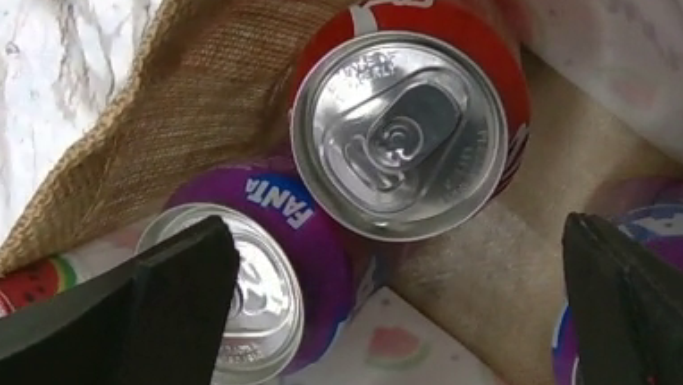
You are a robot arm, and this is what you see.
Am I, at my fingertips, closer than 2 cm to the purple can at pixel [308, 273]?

no

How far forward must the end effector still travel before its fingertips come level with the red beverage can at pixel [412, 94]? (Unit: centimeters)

3.5

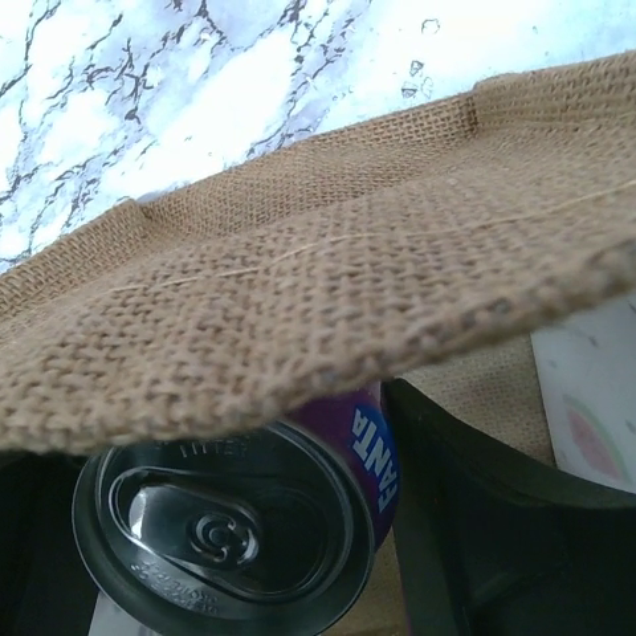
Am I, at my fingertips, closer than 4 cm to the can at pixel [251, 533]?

no

